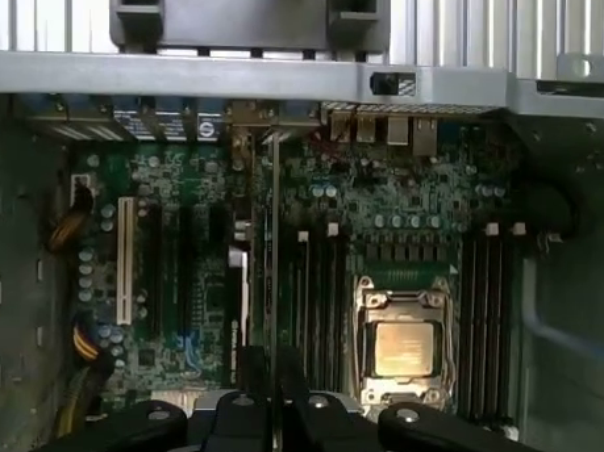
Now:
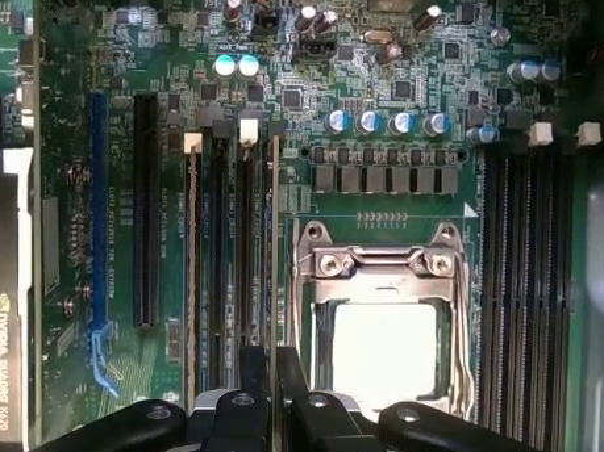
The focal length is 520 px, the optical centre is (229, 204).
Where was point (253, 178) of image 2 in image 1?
[331, 252]
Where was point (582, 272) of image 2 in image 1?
[519, 306]
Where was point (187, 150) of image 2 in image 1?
[300, 240]
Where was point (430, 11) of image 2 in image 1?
[431, 159]
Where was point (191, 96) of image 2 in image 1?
[297, 205]
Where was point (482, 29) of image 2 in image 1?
[461, 165]
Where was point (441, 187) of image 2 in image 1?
[437, 256]
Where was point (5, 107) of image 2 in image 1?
[194, 212]
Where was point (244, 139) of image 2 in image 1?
[330, 234]
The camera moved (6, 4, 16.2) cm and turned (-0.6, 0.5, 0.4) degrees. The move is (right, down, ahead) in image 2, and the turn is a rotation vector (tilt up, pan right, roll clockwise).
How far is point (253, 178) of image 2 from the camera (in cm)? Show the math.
Same point in image 1: (331, 252)
Lens distortion: small
With the camera's turn undone = (331, 252) rotated by (0.6, -0.5, -0.4) degrees = (327, 246)
Disparity in x = 327 - 253 = 74 px
Pixels from centre = 327 - 229 = 98 px
Depth = (focal length * move right - pixels from centre * move ahead) / disparity = (520 * 6 - 98 * 16.2) / 74 = (3120 - 1587.6) / 74 = 1532.4 / 74 = 20.7 cm
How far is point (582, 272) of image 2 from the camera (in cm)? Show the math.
Same point in image 1: (519, 306)
Lens distortion: small
With the camera's turn undone = (519, 306) rotated by (0.6, -0.5, -0.4) degrees = (513, 298)
Disparity in x = 513 - 582 = -69 px
Pixels from centre = 513 - 229 = 284 px
Depth = (focal length * move right - pixels from centre * move ahead) / disparity = (520 * 6 - 284 * 16.2) / (-69) = (3120 - 4600.8) / (-69) = -1480.8 / (-69) = 21.5 cm
